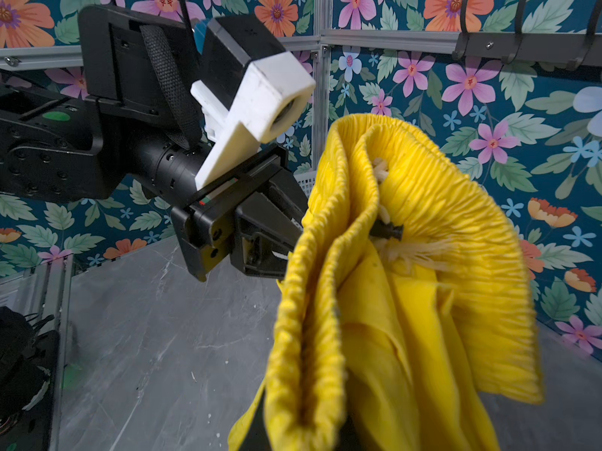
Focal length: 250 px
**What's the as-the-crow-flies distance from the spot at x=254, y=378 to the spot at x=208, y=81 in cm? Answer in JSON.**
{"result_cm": 40.6}

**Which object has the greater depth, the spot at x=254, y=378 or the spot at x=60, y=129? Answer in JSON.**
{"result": "spot at x=254, y=378"}

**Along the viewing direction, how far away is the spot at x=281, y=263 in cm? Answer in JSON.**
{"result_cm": 19.1}

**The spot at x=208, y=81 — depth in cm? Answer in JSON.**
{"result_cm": 11.5}

